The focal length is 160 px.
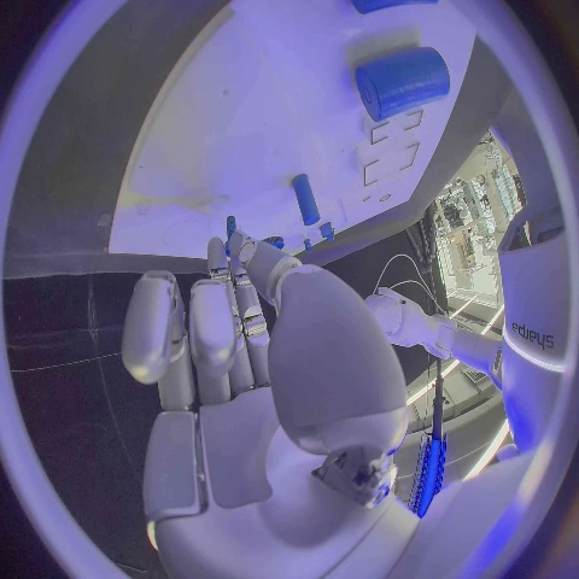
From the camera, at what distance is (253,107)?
7.9 cm

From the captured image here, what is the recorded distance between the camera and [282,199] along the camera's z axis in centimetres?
18.9

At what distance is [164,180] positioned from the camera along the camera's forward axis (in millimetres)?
99

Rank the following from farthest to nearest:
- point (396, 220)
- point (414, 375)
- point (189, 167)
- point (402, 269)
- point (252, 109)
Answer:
point (414, 375) → point (402, 269) → point (396, 220) → point (189, 167) → point (252, 109)

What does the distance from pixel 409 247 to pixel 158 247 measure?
91.3cm

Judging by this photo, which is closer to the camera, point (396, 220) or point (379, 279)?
point (396, 220)

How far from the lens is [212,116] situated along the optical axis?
0.074 metres

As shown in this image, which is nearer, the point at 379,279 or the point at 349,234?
the point at 349,234

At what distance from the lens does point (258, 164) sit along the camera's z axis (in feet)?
0.416

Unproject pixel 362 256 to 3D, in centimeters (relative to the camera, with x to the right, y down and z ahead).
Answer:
(38.0, -12.7, 72.2)

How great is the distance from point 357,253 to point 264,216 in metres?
0.646

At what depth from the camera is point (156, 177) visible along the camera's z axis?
0.092m

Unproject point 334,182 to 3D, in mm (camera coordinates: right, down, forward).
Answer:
(64, -106, 181)

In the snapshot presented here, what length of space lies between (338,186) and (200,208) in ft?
0.549

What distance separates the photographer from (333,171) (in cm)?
16.2

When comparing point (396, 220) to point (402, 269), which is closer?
point (396, 220)

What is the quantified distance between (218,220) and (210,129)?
10.6 centimetres

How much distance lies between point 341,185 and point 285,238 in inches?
5.53

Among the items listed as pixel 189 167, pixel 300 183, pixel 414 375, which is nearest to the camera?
pixel 189 167

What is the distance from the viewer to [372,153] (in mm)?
124

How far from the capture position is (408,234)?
63.0 cm

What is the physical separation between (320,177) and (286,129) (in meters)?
0.077

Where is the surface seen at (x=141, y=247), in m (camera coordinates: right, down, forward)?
(-0.180, -0.042, 0.159)
